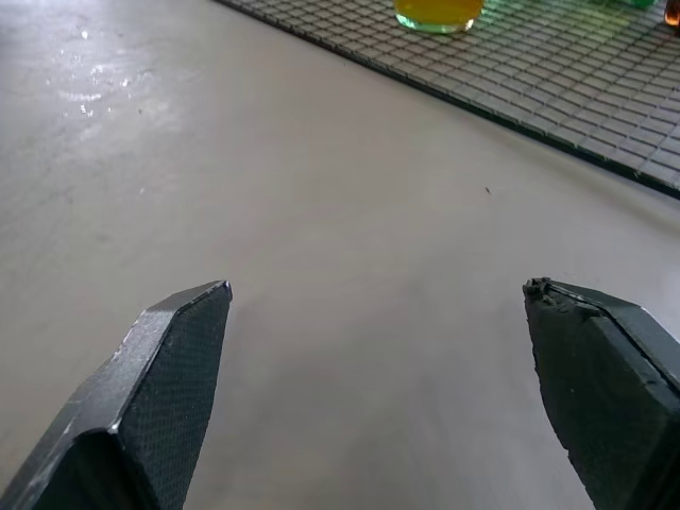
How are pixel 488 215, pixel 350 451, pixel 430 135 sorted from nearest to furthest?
pixel 350 451
pixel 488 215
pixel 430 135

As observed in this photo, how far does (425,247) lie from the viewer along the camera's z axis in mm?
141

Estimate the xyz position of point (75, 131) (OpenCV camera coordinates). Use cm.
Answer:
(-11.6, -5.6, 18.8)

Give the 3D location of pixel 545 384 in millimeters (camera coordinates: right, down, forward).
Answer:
(43, 26, 86)

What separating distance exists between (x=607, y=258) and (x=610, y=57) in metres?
0.173

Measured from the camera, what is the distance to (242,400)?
10.0 centimetres

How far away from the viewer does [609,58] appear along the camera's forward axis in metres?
0.243

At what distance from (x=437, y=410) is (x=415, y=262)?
4.9 cm

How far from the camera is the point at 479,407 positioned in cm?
10.0

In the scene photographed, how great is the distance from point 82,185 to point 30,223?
2.4cm

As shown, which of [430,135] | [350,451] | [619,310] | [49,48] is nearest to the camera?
[619,310]

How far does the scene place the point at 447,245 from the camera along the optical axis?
0.463ft

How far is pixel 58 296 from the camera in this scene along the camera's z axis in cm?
12.7

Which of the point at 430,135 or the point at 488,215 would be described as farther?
the point at 430,135

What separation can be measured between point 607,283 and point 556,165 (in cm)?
6.6

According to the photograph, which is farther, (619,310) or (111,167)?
(111,167)

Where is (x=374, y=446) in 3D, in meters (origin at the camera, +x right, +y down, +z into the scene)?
(0.009, 0.044, 0.097)

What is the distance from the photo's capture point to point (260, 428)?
0.310 feet

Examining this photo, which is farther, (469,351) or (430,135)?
(430,135)

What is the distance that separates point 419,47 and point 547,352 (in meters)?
0.216

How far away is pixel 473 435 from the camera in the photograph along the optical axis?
9.7 centimetres

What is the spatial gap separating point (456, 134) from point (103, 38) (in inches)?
8.76

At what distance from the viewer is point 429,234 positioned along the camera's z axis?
0.145m
